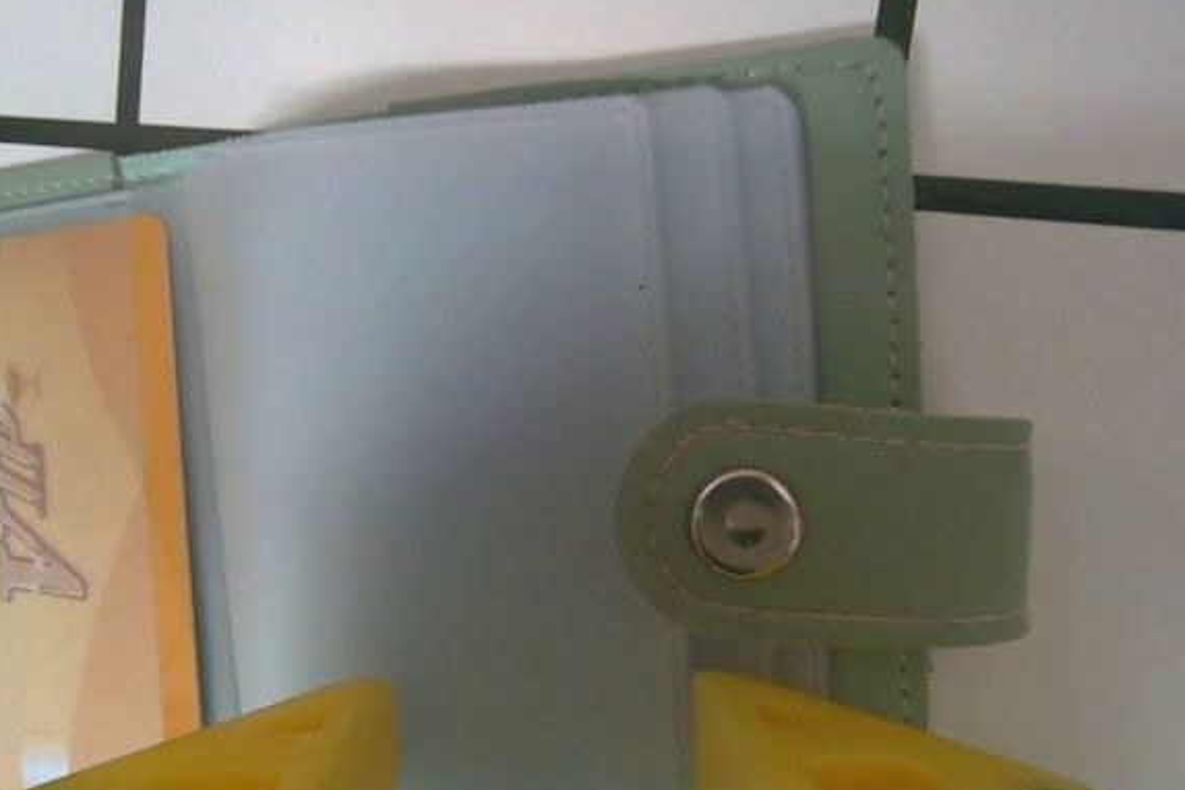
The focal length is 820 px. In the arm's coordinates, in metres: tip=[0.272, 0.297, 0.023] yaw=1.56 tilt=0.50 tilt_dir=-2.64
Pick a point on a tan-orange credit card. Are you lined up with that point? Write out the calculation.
Tan-orange credit card: pixel (38, 573)
Where the gripper would land: (540, 717)
Gap right in the image ≈ -0.073 m
Gap up in the image ≈ 0.013 m
Image right, in the arm's axes = (cos(yaw), sin(yaw)) = (cos(1.56), sin(1.56)) = (0.011, 1.000)
Image up, in the arm's axes = (-sin(yaw), cos(yaw)) = (-1.000, 0.011)
Move = gap right × image right + gap up × image up = -0.073 × (0.011, 1.000) + 0.013 × (-1.000, 0.011) = (-0.014, -0.073) m
Goal = tip + move = (0.272, 0.297) + (-0.014, -0.073) = (0.258, 0.224) m
Distance to move = √((-0.014)² + (-0.073)²) = 0.074 m
Lined up (within 0.02 m)? 0.074 ≥ 0.02, so no
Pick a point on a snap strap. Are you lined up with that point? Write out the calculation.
Snap strap: pixel (824, 520)
Where the gripper would land: (540, 717)
Gap right in the image ≈ 0.030 m
Gap up in the image ≈ 0.025 m
Image right, in the arm's axes = (cos(yaw), sin(yaw)) = (cos(1.56), sin(1.56)) = (0.011, 1.000)
Image up, in the arm's axes = (-sin(yaw), cos(yaw)) = (-1.000, 0.011)
Move = gap right × image right + gap up × image up = 0.030 × (0.011, 1.000) + 0.025 × (-1.000, 0.011) = (-0.025, 0.030) m
Goal = tip + move = (0.272, 0.297) + (-0.025, 0.030) = (0.247, 0.327) m
Distance to move = √((-0.025)² + 0.030²) = 0.039 m
Lined up (within 0.02 m)? 0.039 ≥ 0.02, so no
